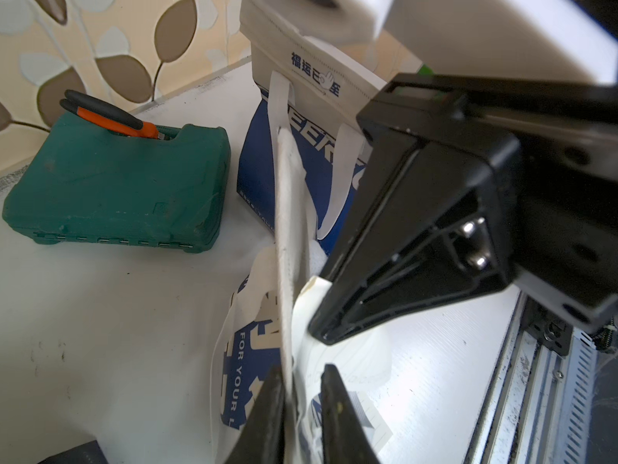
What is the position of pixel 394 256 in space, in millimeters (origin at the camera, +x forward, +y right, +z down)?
(93, 31, 8)

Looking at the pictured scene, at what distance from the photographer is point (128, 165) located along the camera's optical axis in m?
0.347

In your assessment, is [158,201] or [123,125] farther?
[123,125]

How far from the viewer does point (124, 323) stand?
0.311 metres

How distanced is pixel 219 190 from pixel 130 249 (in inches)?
5.61

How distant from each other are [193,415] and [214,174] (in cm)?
27.9

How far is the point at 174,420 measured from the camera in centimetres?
27.9

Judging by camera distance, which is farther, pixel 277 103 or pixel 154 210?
pixel 154 210

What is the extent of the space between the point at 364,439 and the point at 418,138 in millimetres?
86

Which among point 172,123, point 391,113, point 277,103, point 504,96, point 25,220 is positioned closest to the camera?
point 504,96

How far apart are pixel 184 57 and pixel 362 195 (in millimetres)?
574

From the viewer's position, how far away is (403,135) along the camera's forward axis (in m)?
0.096

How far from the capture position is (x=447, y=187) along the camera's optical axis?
78mm

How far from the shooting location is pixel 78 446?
0.838ft

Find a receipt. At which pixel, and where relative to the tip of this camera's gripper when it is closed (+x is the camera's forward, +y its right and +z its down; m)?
(343,357), offset (0.056, 0.022, 0.018)

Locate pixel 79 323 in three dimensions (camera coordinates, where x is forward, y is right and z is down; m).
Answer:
(0.302, -0.273, 0.102)

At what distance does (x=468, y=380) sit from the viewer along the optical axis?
36.0 centimetres

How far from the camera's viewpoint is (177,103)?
1.617 ft
